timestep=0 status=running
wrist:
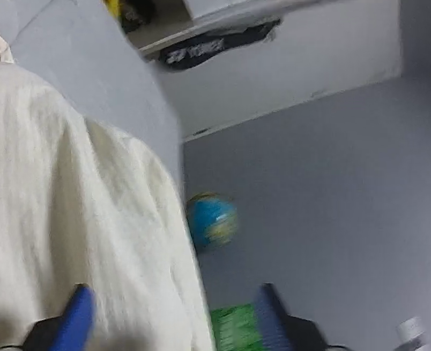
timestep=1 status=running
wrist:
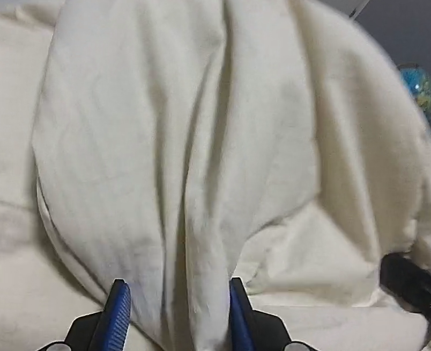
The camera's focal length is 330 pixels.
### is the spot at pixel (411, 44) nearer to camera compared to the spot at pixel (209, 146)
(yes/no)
no

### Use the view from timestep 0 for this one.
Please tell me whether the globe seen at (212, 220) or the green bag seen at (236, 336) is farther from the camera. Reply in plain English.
Out of the globe seen at (212, 220) and the green bag seen at (236, 336), the one further from the camera is the globe.

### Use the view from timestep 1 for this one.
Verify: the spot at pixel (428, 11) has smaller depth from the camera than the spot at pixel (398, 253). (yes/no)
no

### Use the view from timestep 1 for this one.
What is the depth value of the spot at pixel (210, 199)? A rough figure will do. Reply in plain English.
The spot at pixel (210, 199) sits 0.1 m from the camera.

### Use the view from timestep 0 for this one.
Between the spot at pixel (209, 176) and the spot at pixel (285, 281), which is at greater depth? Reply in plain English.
For the spot at pixel (209, 176) versus the spot at pixel (285, 281), the deeper object is the spot at pixel (209, 176).

